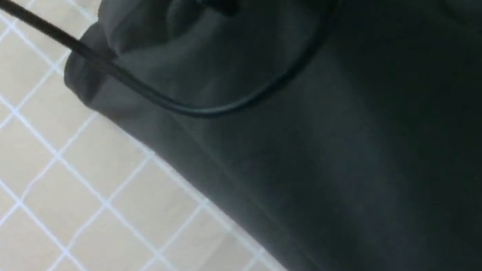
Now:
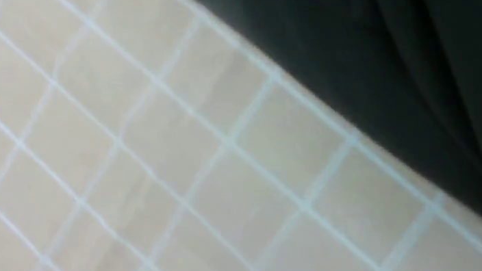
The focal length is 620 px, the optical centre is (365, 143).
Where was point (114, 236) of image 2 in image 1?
out of view
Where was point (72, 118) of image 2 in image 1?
out of view
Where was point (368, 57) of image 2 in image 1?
[335, 245]
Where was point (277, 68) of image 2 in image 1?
[260, 249]
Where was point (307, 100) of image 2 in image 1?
out of view
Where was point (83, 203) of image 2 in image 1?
out of view
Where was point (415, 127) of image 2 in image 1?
out of view
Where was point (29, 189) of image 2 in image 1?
out of view
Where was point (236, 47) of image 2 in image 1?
[228, 230]
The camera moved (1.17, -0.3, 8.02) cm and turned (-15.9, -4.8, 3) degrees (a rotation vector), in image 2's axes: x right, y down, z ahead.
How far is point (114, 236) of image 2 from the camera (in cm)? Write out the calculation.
Same point in image 1: out of view, so can't triangulate
Depth by eye ≈ 31.6 cm
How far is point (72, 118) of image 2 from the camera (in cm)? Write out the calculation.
Same point in image 1: out of view, so can't triangulate
Depth by eye ≈ 32.1 cm
